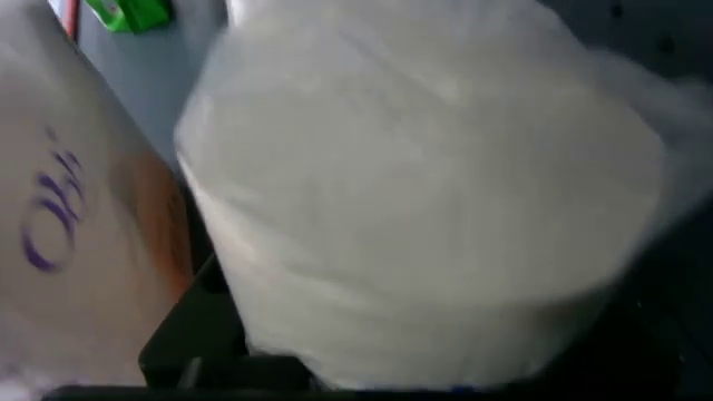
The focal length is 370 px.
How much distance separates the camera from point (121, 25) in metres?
0.358

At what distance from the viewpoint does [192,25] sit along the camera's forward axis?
1.170 ft

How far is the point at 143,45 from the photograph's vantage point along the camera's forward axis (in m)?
0.344

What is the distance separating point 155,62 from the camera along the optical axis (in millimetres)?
331

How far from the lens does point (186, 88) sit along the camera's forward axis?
31.2cm

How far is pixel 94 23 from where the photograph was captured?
0.368m
